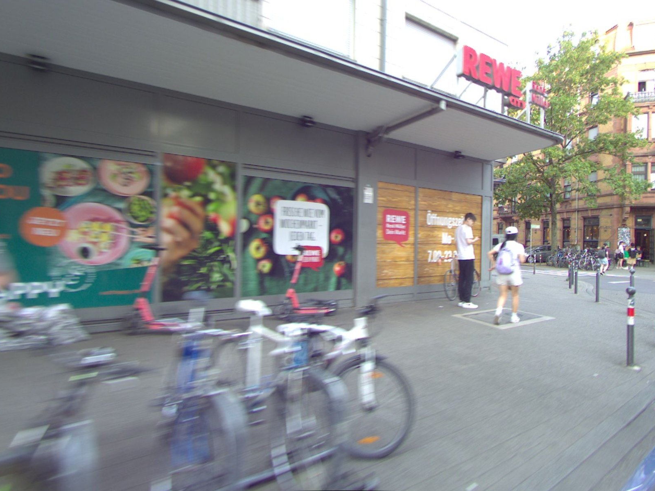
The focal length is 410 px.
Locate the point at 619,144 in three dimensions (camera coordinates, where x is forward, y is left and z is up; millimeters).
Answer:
(27772, -20588, 6882)

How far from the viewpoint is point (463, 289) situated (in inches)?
334

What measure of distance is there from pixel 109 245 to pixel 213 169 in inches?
71.6

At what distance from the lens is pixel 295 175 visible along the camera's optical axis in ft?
23.7

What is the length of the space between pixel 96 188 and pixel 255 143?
8.02 feet

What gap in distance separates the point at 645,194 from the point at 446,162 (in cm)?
2850

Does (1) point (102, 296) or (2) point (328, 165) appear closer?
(1) point (102, 296)

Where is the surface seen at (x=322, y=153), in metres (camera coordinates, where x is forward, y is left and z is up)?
(7.55, 0.09, 1.65)

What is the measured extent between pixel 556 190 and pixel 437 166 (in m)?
29.4

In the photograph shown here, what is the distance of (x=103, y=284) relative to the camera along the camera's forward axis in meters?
5.66

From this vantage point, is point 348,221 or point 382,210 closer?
point 348,221

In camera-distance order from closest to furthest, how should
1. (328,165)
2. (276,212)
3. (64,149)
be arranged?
(64,149)
(276,212)
(328,165)

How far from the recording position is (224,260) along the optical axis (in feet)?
21.6

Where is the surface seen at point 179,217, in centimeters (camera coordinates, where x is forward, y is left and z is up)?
(622, 222, 40)

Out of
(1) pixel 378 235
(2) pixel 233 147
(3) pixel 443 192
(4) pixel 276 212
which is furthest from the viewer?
(3) pixel 443 192

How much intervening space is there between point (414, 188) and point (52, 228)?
21.6ft

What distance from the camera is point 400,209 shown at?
870 cm

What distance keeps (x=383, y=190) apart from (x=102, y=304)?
5379mm

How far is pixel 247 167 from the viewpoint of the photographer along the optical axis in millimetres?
6780

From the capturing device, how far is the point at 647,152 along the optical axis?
94.4ft

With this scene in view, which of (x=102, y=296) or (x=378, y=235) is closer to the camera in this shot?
(x=102, y=296)

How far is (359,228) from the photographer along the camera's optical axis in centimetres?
798

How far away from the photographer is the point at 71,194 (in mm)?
5456
